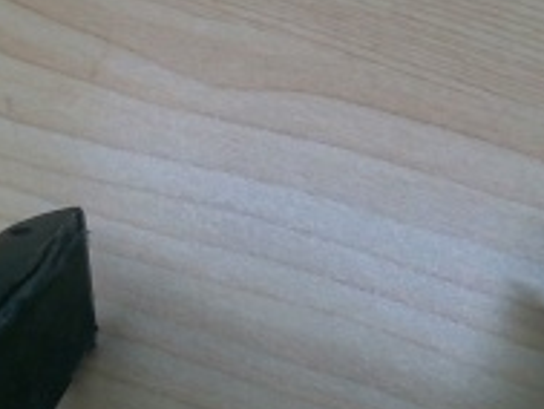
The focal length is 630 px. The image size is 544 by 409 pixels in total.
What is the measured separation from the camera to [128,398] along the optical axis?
0.099 metres

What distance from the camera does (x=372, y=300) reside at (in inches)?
4.21

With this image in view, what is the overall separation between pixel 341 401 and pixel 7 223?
0.067 metres

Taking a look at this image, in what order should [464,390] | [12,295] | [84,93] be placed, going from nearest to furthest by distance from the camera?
[12,295], [464,390], [84,93]

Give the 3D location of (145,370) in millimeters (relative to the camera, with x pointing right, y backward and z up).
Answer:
(-20, -101, -27)

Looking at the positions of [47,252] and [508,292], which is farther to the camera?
[508,292]

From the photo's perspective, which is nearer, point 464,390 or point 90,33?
point 464,390

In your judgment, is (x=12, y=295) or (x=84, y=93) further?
(x=84, y=93)

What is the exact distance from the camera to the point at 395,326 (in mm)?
105

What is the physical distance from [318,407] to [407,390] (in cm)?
1.5

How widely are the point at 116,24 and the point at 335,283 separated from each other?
2.95 inches

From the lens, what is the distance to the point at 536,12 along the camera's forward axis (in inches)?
5.45

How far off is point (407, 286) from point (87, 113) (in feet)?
0.231

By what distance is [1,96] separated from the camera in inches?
5.00

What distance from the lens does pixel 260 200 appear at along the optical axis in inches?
4.56

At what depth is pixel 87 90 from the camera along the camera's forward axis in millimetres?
128

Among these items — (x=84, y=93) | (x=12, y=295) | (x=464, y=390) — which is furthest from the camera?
(x=84, y=93)

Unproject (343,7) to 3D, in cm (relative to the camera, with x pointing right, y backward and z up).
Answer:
(1.6, -13.9, 4.4)

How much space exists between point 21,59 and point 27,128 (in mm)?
18

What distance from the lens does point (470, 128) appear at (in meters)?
0.124

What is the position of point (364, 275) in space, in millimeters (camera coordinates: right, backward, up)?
(16, -109, -12)

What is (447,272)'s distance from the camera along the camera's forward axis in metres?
0.109

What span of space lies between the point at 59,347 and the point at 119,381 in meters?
0.027
